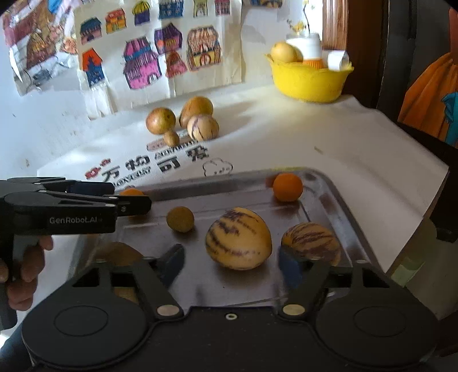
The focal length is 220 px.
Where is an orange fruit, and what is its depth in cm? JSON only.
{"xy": [288, 187], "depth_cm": 22.9}
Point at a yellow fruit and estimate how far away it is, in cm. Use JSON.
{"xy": [312, 240], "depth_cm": 14.7}
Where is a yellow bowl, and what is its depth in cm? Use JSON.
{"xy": [298, 80], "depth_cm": 38.5}
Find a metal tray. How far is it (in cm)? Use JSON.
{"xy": [204, 283], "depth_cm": 18.2}
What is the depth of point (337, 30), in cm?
36.9
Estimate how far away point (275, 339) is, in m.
0.04
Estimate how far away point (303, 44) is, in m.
0.35
